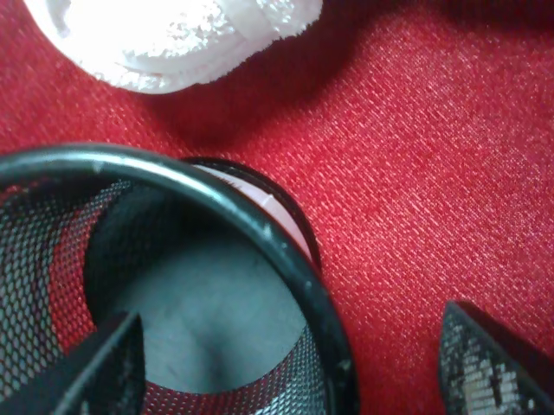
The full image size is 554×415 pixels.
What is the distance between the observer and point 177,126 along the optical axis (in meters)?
0.173

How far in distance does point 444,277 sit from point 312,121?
2.68 inches

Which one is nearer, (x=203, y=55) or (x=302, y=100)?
(x=203, y=55)

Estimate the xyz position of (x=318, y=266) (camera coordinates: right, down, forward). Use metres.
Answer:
(0.015, 0.019, 0.176)

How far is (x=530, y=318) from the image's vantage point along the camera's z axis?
0.577ft

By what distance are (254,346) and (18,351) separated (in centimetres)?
7.1

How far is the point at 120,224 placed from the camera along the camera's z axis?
0.553ft

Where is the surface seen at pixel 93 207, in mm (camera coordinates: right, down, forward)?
(-55, -1, 158)

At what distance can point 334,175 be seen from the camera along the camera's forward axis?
0.567 feet

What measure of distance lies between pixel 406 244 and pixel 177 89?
0.091m

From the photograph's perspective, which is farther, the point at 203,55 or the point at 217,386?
the point at 217,386

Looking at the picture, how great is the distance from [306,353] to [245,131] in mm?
75

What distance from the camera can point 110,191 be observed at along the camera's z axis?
6.24 inches

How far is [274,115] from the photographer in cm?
17.1

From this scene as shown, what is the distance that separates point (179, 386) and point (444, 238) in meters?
0.102

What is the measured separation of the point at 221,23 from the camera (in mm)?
115

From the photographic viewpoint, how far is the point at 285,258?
0.093m

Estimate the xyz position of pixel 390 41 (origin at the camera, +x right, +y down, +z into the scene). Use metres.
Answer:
(0.037, -0.054, 0.167)

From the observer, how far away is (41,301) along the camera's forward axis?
0.149m

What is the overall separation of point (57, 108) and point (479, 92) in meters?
0.137
